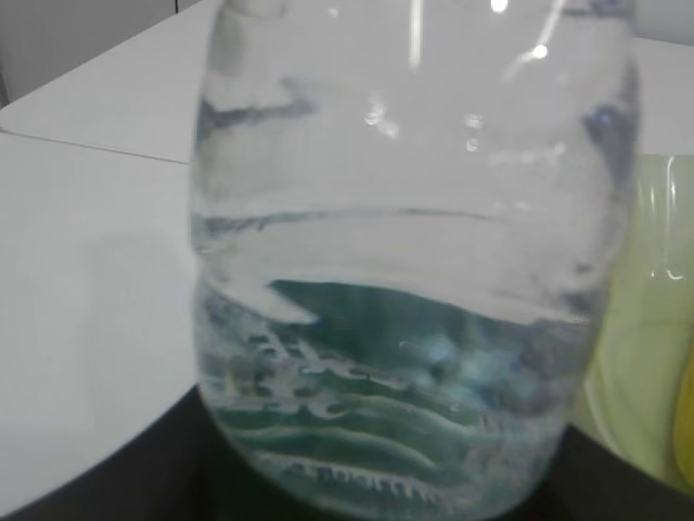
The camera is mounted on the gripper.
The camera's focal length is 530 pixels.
> Tell me: the spot at (530, 477) or the spot at (149, 83), which is nearer the camera?
the spot at (530, 477)
> Using depth, how far is the spot at (139, 122) from the spot at (679, 243)? In inches, please. A rough figure will do.
12 inches
> The spot at (172, 318) is how far from the camera? In inches, please. A rough figure will do.
8 inches
